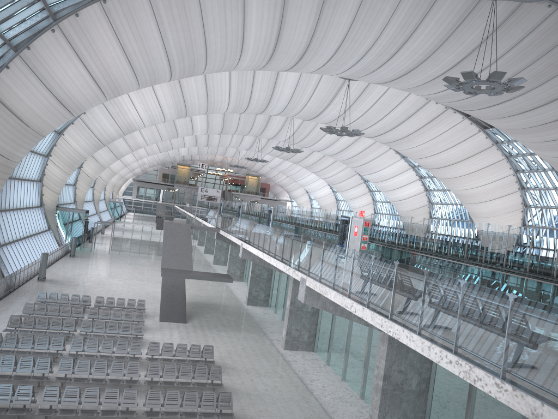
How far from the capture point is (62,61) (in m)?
24.0

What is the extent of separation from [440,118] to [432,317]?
4347 cm

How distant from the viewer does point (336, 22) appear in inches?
1057

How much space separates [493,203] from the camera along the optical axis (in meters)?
54.2

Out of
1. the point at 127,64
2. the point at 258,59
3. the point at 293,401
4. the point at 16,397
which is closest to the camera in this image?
the point at 16,397

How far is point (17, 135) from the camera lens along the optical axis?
2599 centimetres

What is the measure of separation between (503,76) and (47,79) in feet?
73.0

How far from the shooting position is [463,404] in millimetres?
13025

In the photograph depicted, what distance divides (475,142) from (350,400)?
37884 mm

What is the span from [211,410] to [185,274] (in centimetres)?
946

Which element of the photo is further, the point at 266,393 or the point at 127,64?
the point at 127,64

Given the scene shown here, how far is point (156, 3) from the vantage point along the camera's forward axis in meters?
23.3

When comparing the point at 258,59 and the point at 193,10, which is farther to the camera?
the point at 258,59

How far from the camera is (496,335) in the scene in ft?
20.0

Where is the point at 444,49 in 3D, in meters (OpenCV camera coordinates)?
(10.03, -9.67, 29.22)

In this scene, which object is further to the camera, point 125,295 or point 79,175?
point 79,175

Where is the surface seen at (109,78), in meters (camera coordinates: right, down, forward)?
(-9.34, -7.18, 26.60)

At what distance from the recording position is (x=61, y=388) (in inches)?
621

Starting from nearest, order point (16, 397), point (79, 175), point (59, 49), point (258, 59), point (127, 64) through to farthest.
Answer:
1. point (16, 397)
2. point (59, 49)
3. point (127, 64)
4. point (258, 59)
5. point (79, 175)

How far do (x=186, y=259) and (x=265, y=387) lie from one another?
10.5m

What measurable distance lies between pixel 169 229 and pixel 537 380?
2627 cm

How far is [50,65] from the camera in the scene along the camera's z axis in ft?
78.2

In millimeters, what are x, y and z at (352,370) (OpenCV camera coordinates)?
(3022, 6589, 19775)
